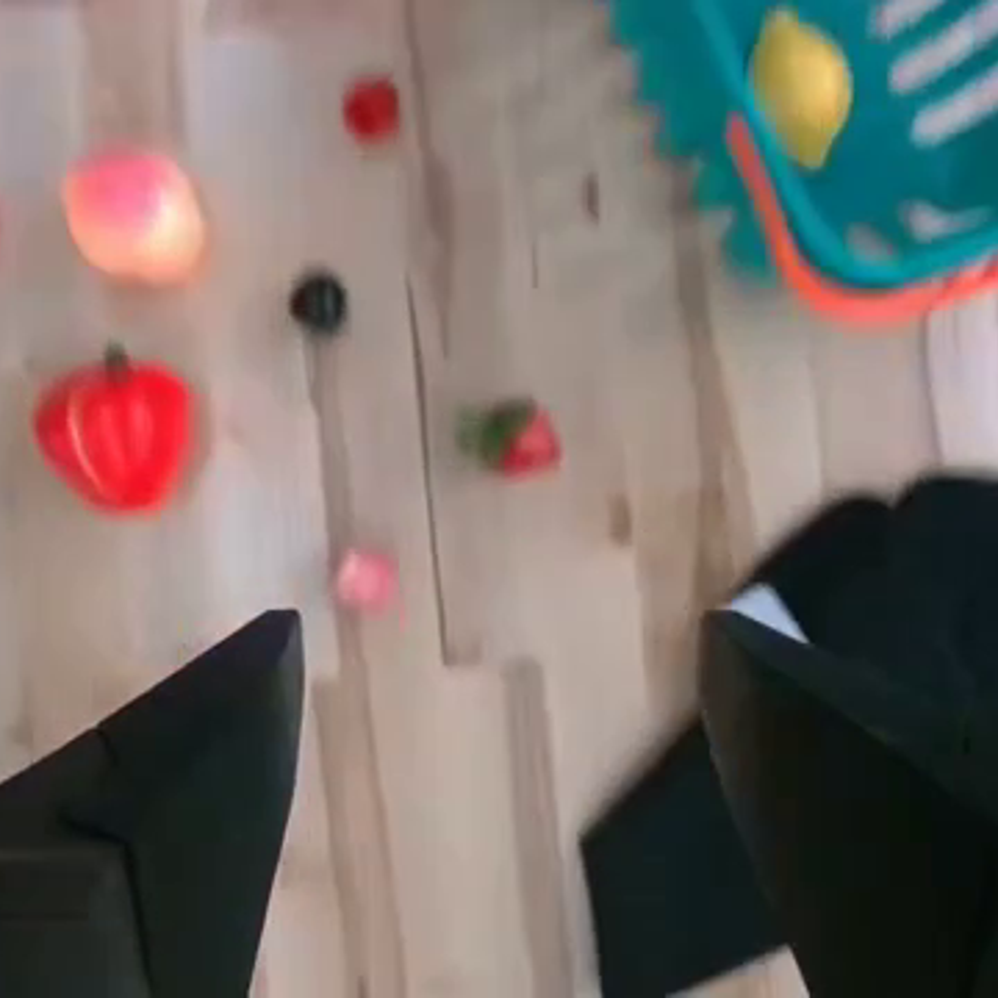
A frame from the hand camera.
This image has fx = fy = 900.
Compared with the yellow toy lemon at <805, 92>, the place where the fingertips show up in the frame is lower.
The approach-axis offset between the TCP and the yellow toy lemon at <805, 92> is 316 mm.
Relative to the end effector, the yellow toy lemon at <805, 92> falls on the right.
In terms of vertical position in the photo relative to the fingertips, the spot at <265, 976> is further down.
